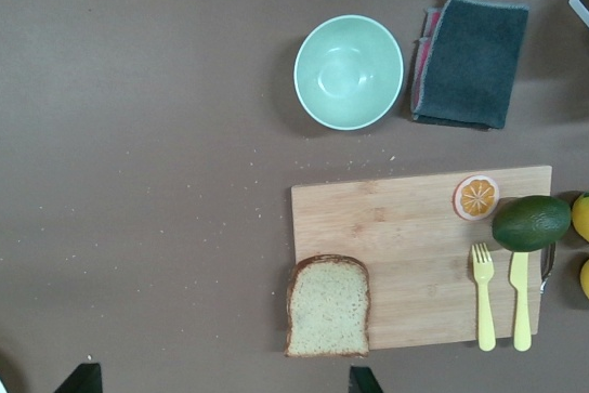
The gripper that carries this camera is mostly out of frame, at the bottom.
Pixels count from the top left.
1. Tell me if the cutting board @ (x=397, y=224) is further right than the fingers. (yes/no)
yes
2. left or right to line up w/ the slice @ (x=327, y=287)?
right
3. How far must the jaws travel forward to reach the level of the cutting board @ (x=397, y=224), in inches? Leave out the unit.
14.9
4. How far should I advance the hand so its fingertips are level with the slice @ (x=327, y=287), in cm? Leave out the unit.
37.3
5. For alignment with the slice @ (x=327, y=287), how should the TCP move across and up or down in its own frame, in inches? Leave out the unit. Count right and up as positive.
4.2, -2.6
